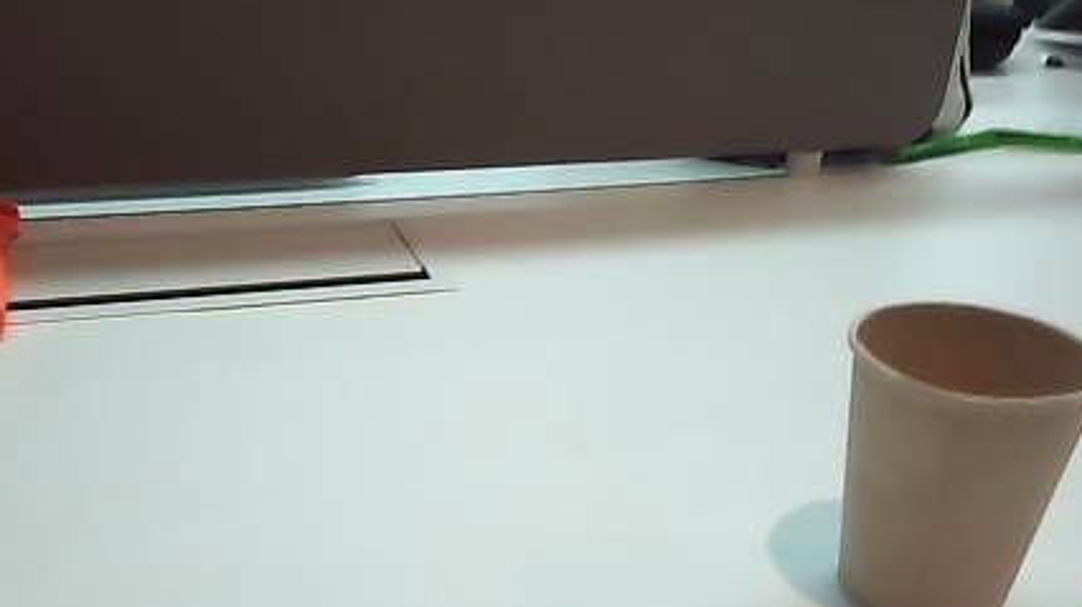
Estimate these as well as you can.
With sorted(objs, key=lambda o: -o.x), would the cup appear after or before a detection at the image's centre column?
Before.

If a spotlight crossed the photo starting at the right edge, would it light the cup after or before lighting the centre?
Before.

